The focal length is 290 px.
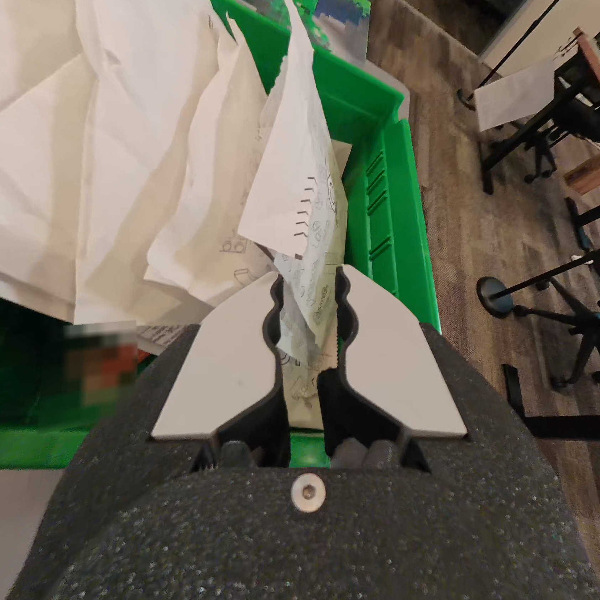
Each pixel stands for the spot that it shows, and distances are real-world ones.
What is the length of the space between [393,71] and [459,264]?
1.671 meters

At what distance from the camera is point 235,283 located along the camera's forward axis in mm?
123

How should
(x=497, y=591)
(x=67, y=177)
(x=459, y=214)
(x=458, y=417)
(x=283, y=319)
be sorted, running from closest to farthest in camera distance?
(x=497, y=591) → (x=458, y=417) → (x=67, y=177) → (x=283, y=319) → (x=459, y=214)

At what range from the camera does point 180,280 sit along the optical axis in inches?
4.36

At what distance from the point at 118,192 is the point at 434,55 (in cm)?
355.7

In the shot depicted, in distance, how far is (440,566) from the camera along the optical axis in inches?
1.64

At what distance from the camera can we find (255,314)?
9.9 centimetres

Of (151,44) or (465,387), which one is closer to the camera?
(465,387)

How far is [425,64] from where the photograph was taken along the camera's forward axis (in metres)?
2.403

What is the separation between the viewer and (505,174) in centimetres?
217.4

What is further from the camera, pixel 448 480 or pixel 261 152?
pixel 261 152

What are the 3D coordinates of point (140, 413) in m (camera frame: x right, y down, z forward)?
(-0.037, 0.026, 0.069)

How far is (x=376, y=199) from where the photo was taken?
238 mm

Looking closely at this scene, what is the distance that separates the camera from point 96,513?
0.174ft

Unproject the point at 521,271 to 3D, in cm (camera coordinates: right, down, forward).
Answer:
(140.4, -18.6, 174.4)

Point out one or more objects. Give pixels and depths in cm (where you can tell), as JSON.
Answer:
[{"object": "green plastic bin", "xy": [378, 211], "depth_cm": 23.3}, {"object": "printed paper bag", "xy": [304, 248]}]

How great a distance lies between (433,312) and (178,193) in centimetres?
14.5

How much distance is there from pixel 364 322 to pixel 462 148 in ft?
8.479
